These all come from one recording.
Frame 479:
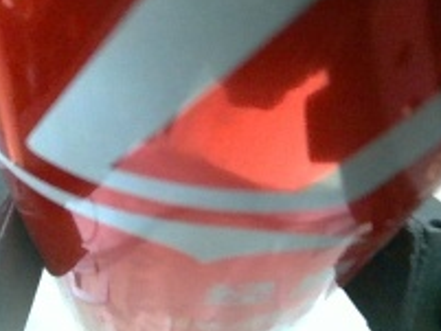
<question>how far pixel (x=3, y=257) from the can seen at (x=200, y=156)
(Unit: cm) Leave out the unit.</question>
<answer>4.5</answer>
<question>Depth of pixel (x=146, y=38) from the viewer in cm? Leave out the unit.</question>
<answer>3.7</answer>
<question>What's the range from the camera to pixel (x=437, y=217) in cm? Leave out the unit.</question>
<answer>8.3</answer>
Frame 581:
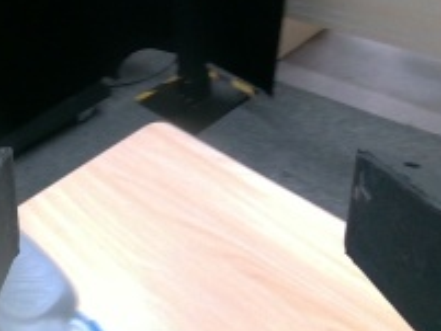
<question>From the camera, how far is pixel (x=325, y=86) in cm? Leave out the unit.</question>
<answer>186.7</answer>
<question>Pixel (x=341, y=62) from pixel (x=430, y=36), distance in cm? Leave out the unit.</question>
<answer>51.8</answer>
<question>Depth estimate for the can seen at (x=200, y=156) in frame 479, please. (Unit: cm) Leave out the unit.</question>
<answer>4.5</answer>
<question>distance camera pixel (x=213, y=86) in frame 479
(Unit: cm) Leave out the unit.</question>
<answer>4.0</answer>
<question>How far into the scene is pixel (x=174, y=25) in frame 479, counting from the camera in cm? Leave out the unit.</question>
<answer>3.6</answer>
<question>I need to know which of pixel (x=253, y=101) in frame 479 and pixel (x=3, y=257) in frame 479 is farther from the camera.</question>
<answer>pixel (x=3, y=257) in frame 479</answer>
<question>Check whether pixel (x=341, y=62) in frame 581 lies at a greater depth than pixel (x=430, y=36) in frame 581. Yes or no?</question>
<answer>yes</answer>
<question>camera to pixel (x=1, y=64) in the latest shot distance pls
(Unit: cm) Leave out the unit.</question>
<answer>132.3</answer>
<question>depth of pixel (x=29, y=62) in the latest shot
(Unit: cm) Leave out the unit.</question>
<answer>139.2</answer>
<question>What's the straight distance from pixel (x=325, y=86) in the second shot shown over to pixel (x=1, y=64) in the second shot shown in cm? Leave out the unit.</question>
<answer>116.9</answer>
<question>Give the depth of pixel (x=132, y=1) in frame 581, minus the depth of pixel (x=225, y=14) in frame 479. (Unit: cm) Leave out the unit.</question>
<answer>153.6</answer>
